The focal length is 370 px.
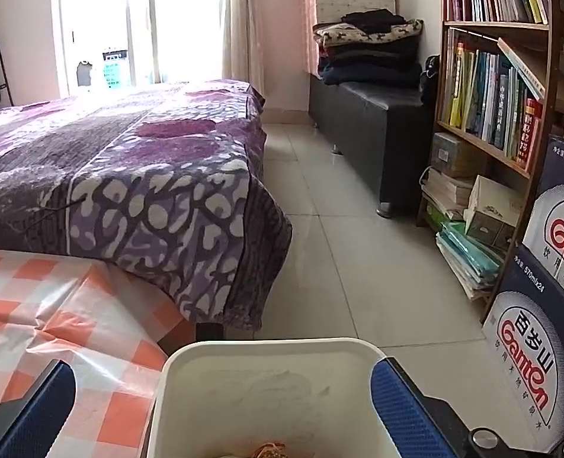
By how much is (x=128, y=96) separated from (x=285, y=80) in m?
1.297

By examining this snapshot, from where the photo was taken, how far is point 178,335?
1.917 feet

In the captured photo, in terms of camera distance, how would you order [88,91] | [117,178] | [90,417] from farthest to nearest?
[88,91], [117,178], [90,417]

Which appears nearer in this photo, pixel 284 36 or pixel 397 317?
pixel 397 317

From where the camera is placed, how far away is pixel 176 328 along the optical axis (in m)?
0.568

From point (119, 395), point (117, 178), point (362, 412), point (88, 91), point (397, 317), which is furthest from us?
point (88, 91)

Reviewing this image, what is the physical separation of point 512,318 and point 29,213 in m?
0.956

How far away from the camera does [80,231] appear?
0.512m

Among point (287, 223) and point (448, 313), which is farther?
point (448, 313)

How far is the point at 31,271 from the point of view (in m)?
0.446

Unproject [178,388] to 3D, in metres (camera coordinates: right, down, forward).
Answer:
(-0.103, 0.162, 0.336)

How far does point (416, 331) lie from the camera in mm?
774

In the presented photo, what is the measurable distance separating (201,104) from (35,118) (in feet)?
2.466

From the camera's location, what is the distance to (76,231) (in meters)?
0.512

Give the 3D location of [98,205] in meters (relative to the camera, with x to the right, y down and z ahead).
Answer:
(-0.281, -0.041, 0.515)

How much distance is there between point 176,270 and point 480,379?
647 millimetres

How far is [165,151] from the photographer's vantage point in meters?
0.635

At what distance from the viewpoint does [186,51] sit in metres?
2.364

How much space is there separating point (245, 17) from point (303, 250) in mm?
1837

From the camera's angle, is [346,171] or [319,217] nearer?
[319,217]

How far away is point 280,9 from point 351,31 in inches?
34.15

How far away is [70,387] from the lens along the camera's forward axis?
9.0cm

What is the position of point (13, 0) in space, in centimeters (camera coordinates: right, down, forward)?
(-192.4, -185.5, 182.0)
